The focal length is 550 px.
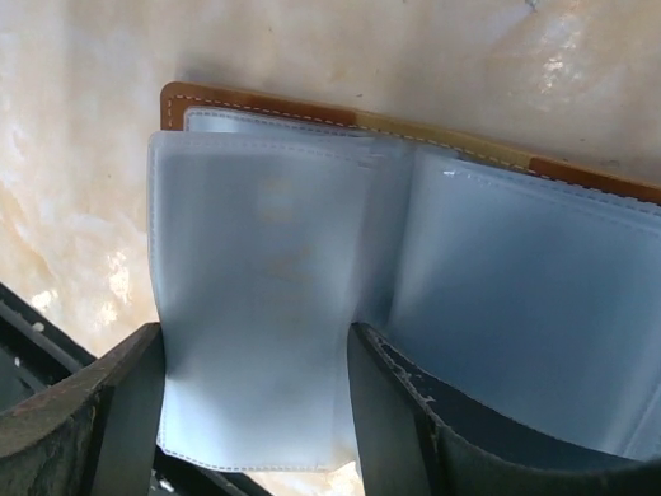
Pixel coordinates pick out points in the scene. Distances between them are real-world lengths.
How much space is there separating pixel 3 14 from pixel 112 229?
0.084m

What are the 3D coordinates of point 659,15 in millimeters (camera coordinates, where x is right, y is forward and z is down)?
(59, 106, -42)

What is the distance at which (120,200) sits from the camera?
0.605 feet

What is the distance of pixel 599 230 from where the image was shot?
11.1 cm

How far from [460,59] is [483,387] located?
74mm

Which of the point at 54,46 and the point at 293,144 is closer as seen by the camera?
the point at 293,144

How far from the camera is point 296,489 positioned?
0.623 ft

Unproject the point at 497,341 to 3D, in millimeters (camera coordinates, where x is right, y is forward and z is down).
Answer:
(37, 126, 21)

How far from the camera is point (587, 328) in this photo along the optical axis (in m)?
0.116

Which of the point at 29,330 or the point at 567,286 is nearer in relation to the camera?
the point at 567,286

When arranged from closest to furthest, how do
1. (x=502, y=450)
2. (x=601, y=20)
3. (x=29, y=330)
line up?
(x=502, y=450), (x=601, y=20), (x=29, y=330)

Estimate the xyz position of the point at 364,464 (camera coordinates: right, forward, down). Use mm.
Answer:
(8, 127, 50)

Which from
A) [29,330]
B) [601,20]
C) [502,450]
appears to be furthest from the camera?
[29,330]

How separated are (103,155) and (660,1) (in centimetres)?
15.6

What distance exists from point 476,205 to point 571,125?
0.024 meters

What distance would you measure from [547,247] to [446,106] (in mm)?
38

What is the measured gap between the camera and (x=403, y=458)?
0.093 metres

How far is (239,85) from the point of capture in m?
0.148

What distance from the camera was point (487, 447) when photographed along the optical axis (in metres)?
0.074

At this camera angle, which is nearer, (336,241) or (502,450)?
(502,450)

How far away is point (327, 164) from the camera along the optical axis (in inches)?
4.99

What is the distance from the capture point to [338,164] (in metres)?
0.127

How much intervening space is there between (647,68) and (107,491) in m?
0.123
